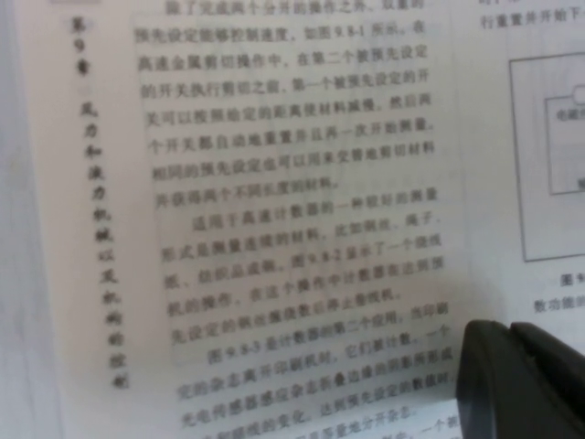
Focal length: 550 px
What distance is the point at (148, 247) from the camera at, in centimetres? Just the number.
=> 10.7
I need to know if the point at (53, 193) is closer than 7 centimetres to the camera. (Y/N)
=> N
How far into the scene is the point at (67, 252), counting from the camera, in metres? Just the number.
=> 0.104
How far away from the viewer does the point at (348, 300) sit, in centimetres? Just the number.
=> 11.7
